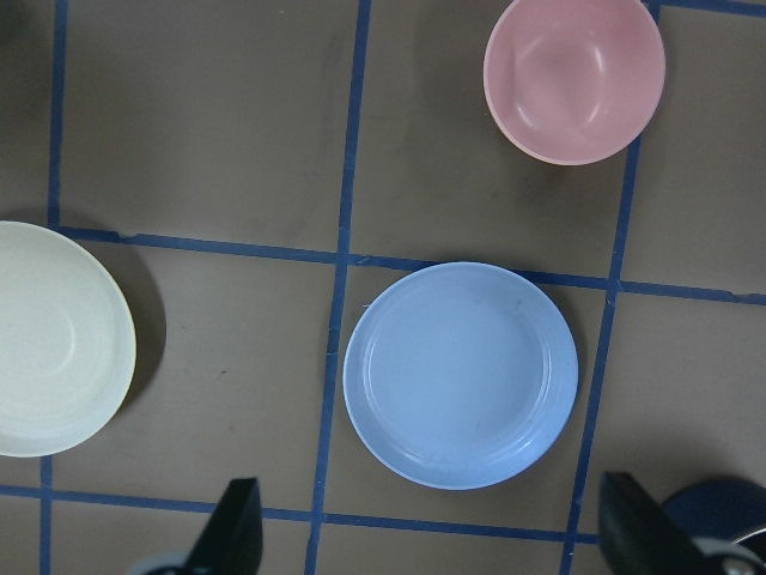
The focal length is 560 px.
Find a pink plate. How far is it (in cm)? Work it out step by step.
Location: (572, 66)
Edge pixels: (484, 82), (662, 82)
Span in pixels = 662 − 484 = 178 px
True span ≈ 13.5 cm
Distance = focal length × true span / span in pixels = 560 × 13.5 / 178 = 42.5 cm
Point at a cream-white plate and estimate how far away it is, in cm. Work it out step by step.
Location: (67, 334)
Edge pixels: (67, 238), (67, 448)
Span in pixels = 448 − 238 = 210 px
True span ≈ 17.9 cm
Distance = focal length × true span / span in pixels = 560 × 17.9 / 210 = 47.7 cm
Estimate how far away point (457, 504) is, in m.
0.517
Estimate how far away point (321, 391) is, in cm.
49.9
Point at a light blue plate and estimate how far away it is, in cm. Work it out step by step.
Location: (461, 364)
Edge pixels: (377, 458), (542, 293)
Span in pixels = √((542 − 377)² + (458 − 293)²) = 233 px
True span ≈ 20.1 cm
Distance = focal length × true span / span in pixels = 560 × 20.1 / 233 = 48.3 cm
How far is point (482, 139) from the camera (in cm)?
47.0
